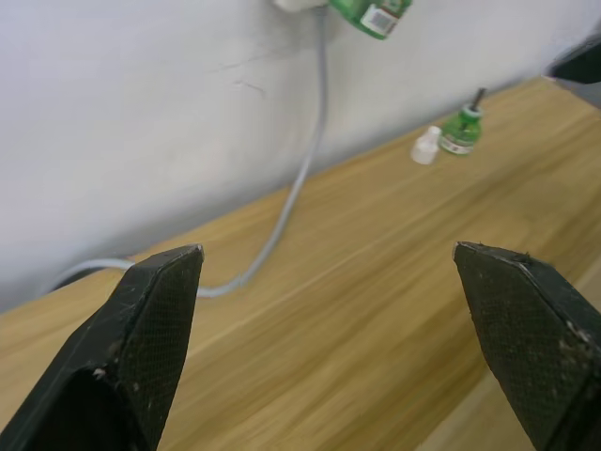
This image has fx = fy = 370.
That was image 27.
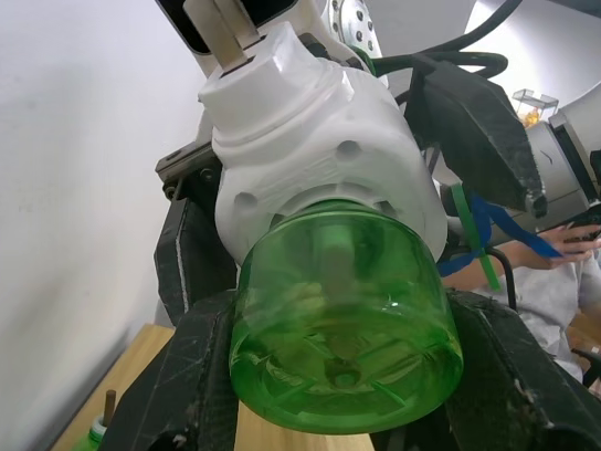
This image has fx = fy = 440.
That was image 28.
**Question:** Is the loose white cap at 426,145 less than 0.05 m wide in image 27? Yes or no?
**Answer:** Yes

